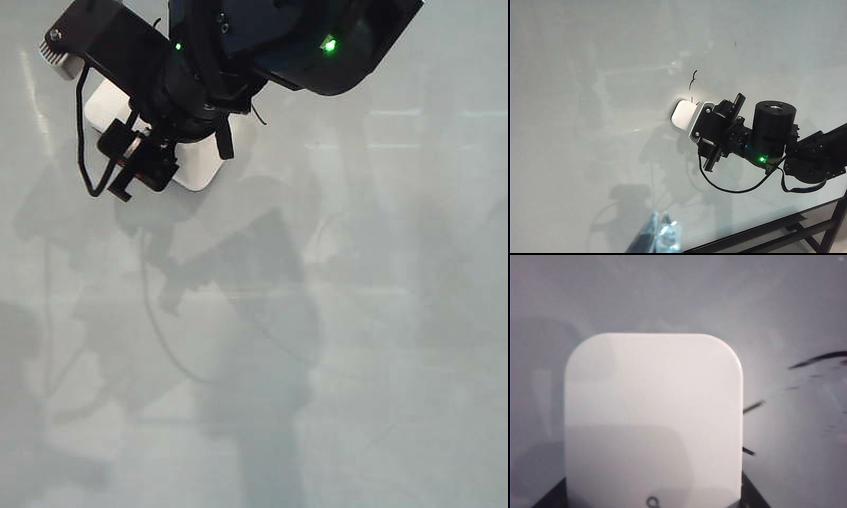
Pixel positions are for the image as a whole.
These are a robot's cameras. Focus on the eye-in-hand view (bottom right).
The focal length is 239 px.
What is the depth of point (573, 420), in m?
0.09
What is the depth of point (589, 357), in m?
0.09
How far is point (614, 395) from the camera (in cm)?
8.6
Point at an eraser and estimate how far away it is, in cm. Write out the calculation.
Location: (652, 419)
Opposite edges: (564, 420), (742, 420)
Apparent span = 742 - 564 = 178 px
Physical span ≈ 6.3 cm
Distance from the camera = focal length * physical span / apparent span = 239 * 6.3 / 178 = 8.5 cm
